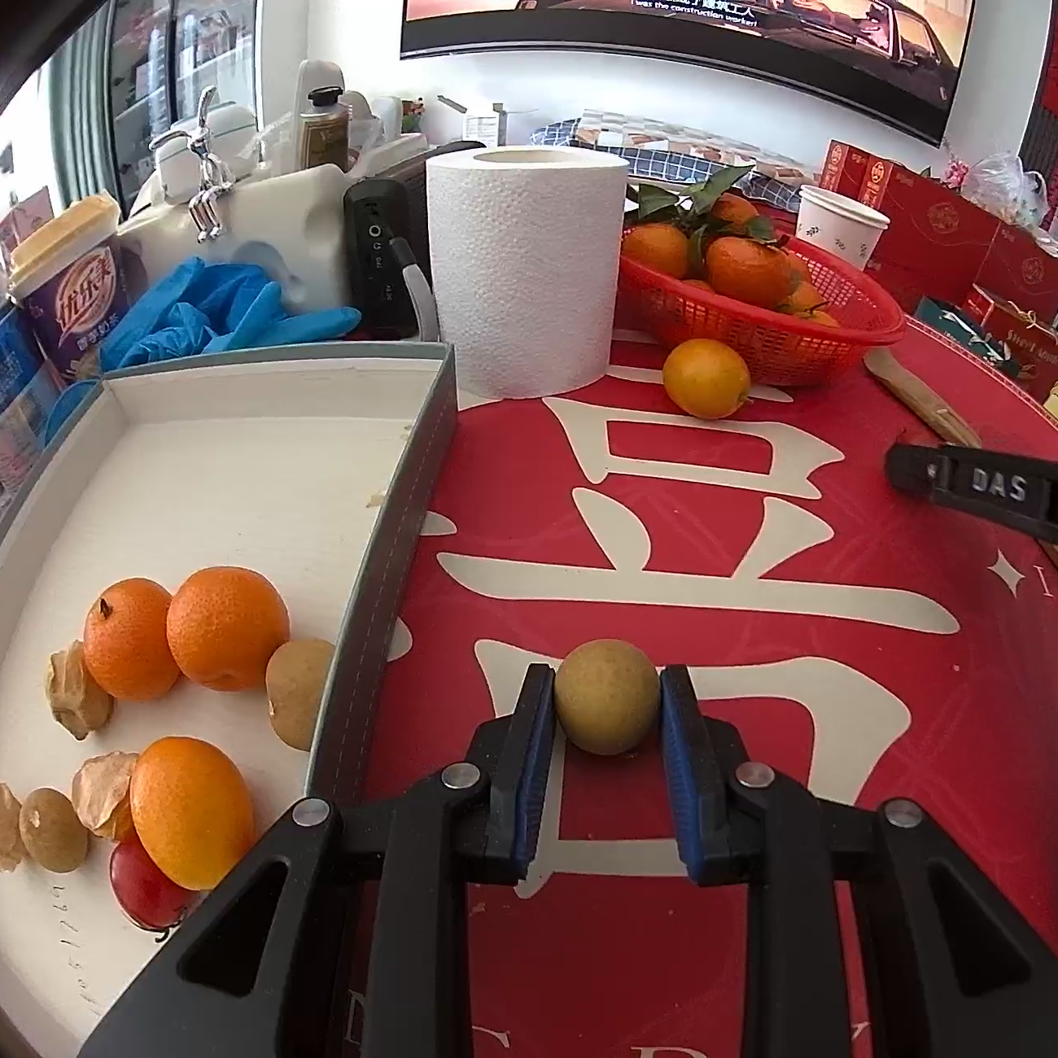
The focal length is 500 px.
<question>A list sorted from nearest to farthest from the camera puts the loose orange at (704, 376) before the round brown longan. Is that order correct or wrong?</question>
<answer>wrong</answer>
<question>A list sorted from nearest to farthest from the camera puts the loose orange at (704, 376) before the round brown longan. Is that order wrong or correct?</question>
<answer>wrong</answer>
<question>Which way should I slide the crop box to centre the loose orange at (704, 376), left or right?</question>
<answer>right</answer>
